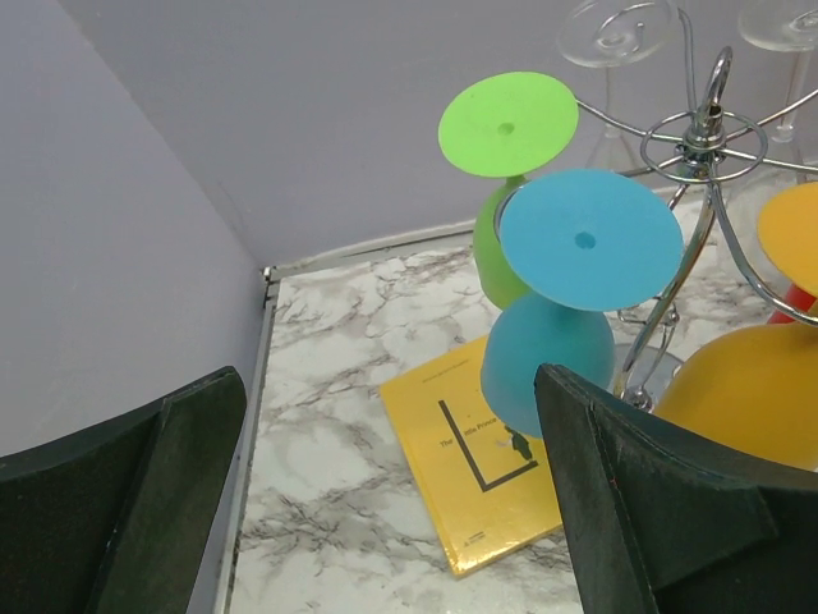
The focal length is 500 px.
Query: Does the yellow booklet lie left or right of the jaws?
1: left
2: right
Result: 2
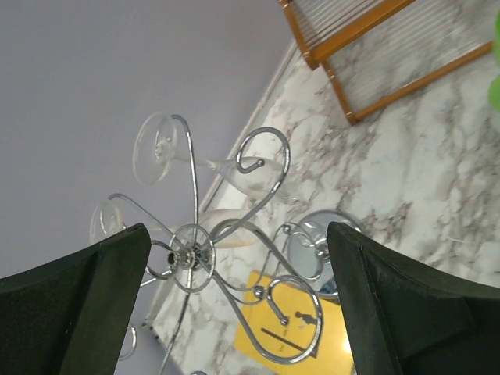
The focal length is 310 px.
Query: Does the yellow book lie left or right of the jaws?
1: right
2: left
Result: 1
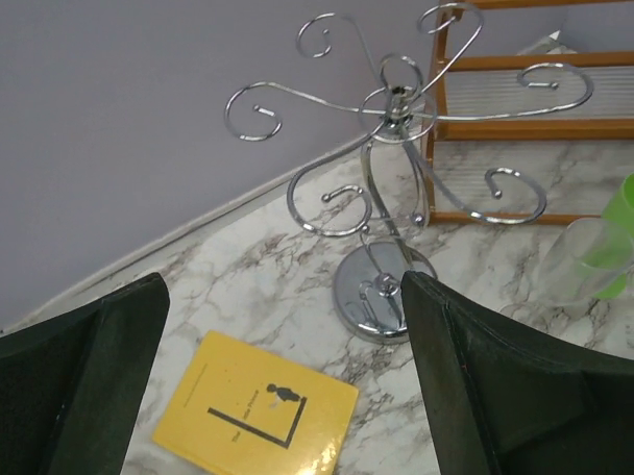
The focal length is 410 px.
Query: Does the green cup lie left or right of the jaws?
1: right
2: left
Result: 1
